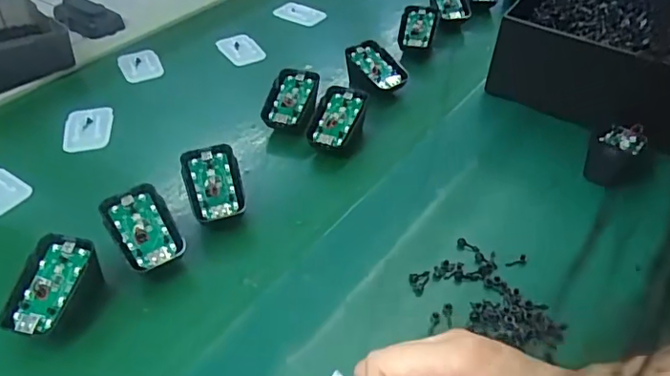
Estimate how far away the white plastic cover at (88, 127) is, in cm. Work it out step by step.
Edges: (63, 129), (111, 129)
Actual span ≈ 4.9 cm
Apparent span = 111 - 63 = 48 px
Focal length ≈ 530 px
Distance from the camera = focal length * actual span / apparent span = 530 * 4.9 / 48 = 54.1 cm
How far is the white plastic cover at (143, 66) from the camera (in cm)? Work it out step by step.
Edges: (120, 71), (160, 61)
Actual span ≈ 4.8 cm
Apparent span = sqrt((160 - 120)^2 + (71 - 61)^2) = 41 px
Distance from the camera = focal length * actual span / apparent span = 530 * 4.8 / 41 = 62.0 cm
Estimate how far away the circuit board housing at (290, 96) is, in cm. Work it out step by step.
Edges: (303, 70), (280, 130)
Actual span ≈ 6.5 cm
Apparent span = sqrt((303 - 280)^2 + (130 - 70)^2) = 64 px
Distance from the camera = focal length * actual span / apparent span = 530 * 6.5 / 64 = 53.8 cm
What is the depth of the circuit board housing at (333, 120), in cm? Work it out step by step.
Edges: (351, 88), (326, 150)
Actual span ≈ 6.4 cm
Apparent span = sqrt((351 - 326)^2 + (150 - 88)^2) = 67 px
Distance from the camera = focal length * actual span / apparent span = 530 * 6.4 / 67 = 50.6 cm
